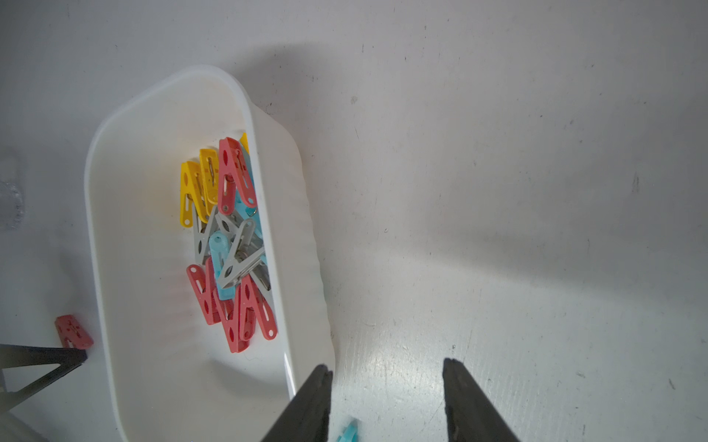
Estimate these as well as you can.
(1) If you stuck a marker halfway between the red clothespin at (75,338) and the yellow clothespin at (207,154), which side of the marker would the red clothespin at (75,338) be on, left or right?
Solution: left
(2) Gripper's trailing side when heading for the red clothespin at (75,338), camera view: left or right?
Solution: right
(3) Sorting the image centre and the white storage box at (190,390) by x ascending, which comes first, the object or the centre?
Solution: the object
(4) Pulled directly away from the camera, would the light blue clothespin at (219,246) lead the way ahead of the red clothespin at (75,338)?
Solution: no
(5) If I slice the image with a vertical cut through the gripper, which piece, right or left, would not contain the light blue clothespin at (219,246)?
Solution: right
